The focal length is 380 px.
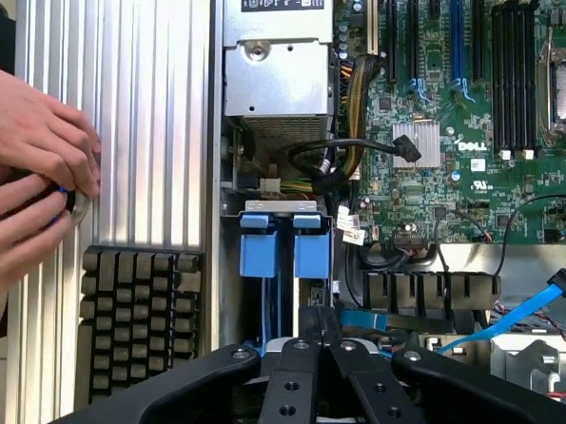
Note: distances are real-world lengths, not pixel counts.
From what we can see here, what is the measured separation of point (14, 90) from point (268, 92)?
290mm

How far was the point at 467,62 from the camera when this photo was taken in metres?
0.36

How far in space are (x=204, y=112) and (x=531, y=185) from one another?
336mm

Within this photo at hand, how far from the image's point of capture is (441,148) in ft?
1.18

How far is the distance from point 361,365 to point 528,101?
1.184ft

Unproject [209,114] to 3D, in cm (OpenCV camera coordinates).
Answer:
(-4.4, -5.9, 22.6)

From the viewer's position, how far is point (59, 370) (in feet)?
1.34

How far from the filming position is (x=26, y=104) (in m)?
0.36

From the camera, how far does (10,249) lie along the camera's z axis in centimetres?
32.9

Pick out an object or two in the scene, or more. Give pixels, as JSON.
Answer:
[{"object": "blue cable", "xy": [526, 311]}]

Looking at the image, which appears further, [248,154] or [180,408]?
[248,154]

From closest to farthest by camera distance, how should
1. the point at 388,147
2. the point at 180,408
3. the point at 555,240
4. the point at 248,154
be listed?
the point at 180,408 < the point at 248,154 < the point at 388,147 < the point at 555,240

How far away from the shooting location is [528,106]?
1.145 feet

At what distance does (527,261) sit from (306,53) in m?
0.30

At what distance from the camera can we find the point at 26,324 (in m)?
0.42

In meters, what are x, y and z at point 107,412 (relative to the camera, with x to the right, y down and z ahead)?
(-0.037, 0.042, 0.078)

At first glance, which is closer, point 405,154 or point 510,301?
point 405,154

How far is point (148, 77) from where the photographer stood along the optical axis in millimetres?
414
